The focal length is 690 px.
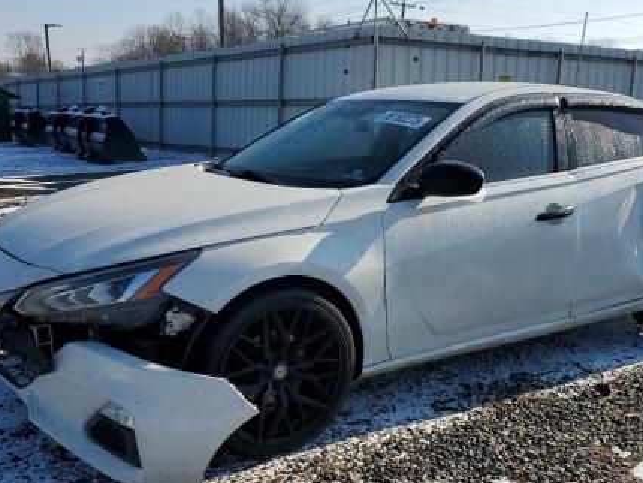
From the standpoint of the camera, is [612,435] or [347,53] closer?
[612,435]

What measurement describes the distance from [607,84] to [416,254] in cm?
1840

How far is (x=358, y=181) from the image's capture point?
337cm

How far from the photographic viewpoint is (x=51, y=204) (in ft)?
11.7

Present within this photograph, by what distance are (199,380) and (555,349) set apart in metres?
2.73

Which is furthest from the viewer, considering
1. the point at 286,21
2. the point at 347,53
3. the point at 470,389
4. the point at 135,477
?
the point at 286,21

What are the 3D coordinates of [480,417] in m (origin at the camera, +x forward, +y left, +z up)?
(3.45, -0.81, -0.90)

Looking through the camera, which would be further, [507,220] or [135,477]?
[507,220]

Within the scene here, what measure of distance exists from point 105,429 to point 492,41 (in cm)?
1584

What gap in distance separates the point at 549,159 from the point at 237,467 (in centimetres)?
240

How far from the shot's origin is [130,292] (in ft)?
8.84

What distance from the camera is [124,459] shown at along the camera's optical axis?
8.41 feet

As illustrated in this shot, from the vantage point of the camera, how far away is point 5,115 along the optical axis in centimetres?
2611

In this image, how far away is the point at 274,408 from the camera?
9.77ft

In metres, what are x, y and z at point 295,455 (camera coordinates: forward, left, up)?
(3.07, 0.12, -0.96)

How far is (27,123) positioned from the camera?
79.8 ft

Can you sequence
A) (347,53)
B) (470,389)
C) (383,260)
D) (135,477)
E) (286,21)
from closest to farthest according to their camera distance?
(135,477) → (383,260) → (470,389) → (347,53) → (286,21)

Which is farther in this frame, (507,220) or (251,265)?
(507,220)

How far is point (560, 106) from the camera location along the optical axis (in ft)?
13.3

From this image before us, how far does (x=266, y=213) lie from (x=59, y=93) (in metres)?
31.9

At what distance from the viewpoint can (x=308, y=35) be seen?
17104mm

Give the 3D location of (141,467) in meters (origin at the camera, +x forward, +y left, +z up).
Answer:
(2.55, 0.66, -0.83)

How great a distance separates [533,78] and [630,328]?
45.9ft
